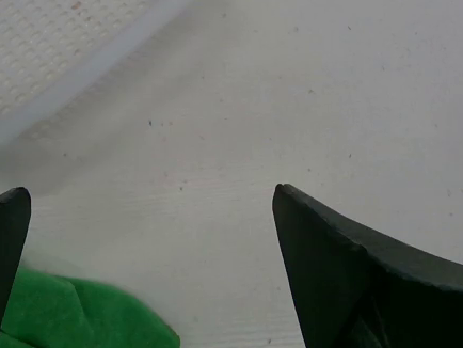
depth at the green cloth at (67, 327) (inches)	11.5
the green cloth at (67, 327) left-right relation to gripper	left
